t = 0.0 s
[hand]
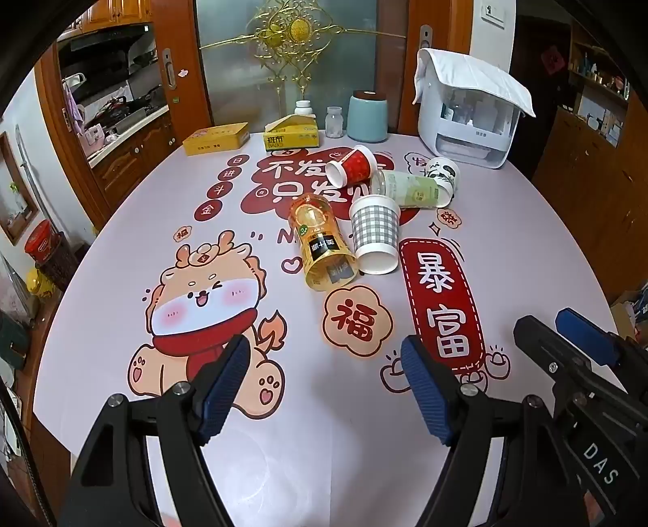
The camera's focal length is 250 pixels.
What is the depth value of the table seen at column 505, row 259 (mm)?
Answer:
340
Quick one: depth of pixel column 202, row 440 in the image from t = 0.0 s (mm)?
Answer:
60
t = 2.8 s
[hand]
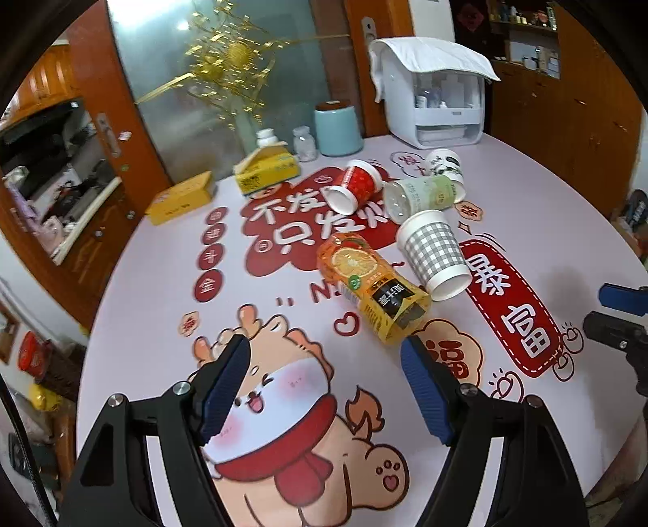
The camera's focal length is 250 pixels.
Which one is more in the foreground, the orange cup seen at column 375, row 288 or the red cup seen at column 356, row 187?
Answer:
orange cup
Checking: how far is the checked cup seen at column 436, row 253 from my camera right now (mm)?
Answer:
239
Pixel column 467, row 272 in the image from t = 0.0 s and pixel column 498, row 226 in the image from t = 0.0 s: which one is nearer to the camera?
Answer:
pixel column 467, row 272 in the image from t = 0.0 s
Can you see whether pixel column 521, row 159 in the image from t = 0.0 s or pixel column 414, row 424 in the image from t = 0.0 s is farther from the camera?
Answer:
pixel column 521, row 159 in the image from t = 0.0 s
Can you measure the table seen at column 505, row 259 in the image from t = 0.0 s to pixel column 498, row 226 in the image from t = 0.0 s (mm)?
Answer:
92
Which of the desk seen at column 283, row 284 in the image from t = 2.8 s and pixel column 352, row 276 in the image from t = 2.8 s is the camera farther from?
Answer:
desk seen at column 283, row 284 in the image from t = 2.8 s
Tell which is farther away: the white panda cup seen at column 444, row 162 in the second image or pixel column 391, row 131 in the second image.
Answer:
pixel column 391, row 131 in the second image
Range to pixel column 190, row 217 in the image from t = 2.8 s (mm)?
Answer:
510
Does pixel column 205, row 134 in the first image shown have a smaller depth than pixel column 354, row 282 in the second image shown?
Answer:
No.
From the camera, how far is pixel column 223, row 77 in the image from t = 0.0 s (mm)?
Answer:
532
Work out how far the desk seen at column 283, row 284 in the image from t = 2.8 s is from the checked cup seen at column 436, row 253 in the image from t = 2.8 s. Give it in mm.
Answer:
191
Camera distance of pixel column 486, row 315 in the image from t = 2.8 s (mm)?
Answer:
237
